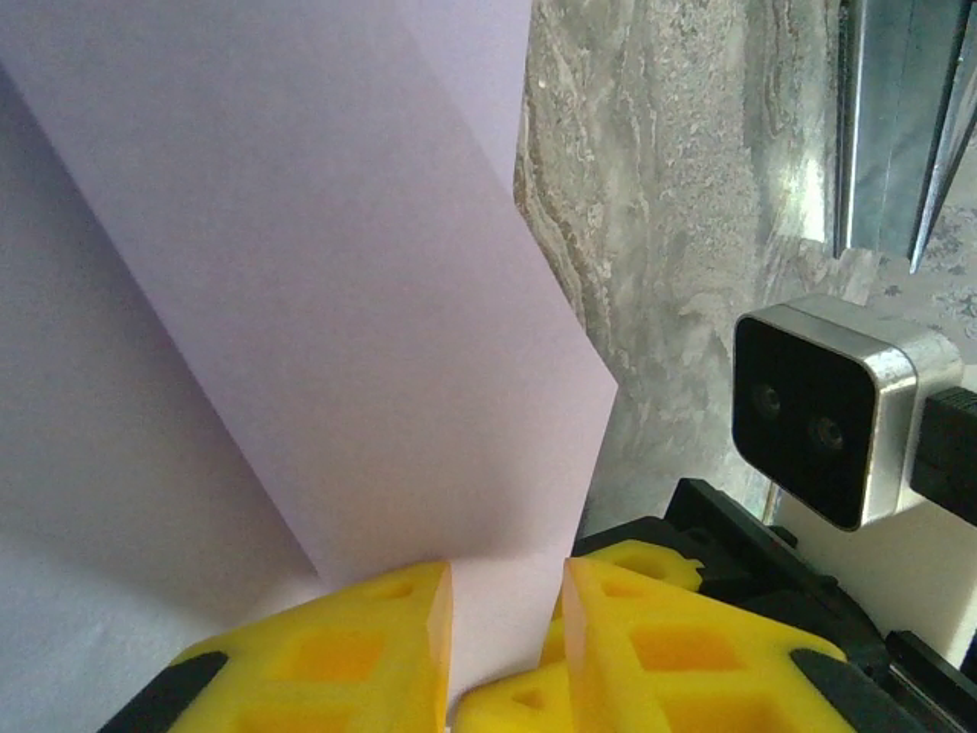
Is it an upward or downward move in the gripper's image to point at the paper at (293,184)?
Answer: up
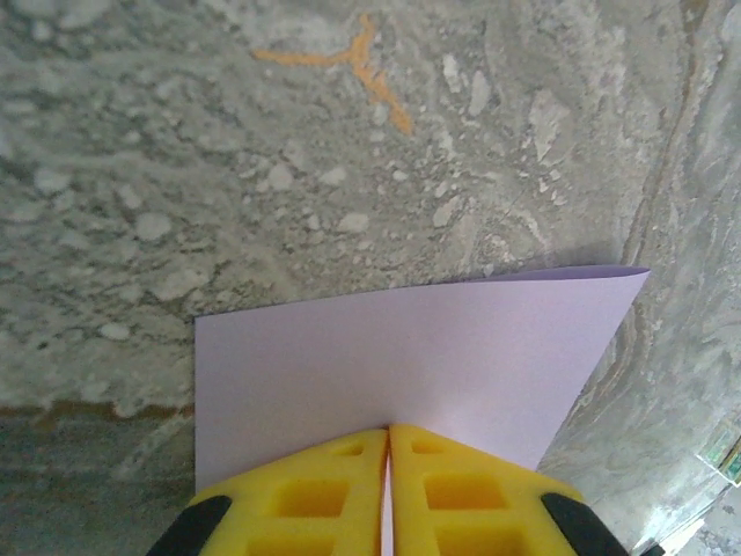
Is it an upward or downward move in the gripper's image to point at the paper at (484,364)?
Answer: up
